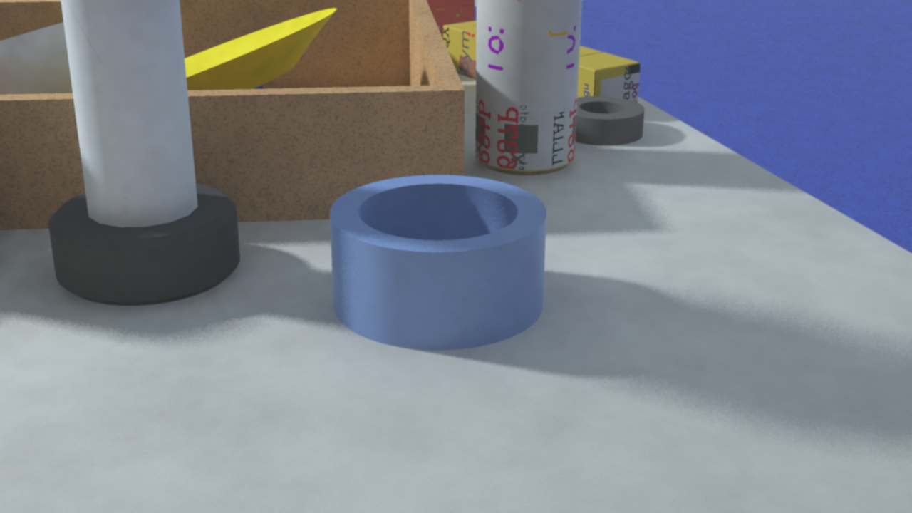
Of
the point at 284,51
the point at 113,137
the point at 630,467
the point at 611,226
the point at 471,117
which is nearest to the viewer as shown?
the point at 630,467

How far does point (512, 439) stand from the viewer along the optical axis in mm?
452

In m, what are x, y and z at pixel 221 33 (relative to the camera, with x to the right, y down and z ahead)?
(-0.184, -0.175, 0.906)

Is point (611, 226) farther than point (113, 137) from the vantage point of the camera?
Yes

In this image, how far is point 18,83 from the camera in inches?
26.12

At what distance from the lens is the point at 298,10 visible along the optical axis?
90.5 centimetres

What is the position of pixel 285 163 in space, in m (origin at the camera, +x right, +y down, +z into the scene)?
(-0.097, -0.053, 0.654)

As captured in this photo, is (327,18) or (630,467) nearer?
(630,467)

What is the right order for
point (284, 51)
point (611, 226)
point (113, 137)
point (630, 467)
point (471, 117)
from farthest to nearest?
point (471, 117) → point (284, 51) → point (611, 226) → point (113, 137) → point (630, 467)

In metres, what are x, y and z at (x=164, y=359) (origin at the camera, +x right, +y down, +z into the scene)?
(-0.129, 0.046, 0.511)

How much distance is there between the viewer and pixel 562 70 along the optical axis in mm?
719

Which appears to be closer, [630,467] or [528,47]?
[630,467]

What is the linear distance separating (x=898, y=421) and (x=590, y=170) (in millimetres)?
325

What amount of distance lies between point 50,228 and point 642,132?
1.385 ft

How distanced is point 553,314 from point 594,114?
28.5cm

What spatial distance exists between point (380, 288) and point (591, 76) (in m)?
0.386

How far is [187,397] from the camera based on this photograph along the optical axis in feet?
1.576

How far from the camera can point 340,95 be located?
0.642 meters

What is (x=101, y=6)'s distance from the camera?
52.0cm

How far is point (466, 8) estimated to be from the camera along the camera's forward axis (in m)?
1.063

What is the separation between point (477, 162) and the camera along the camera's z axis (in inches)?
30.22

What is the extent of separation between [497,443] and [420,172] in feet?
0.818

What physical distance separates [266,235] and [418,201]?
107mm
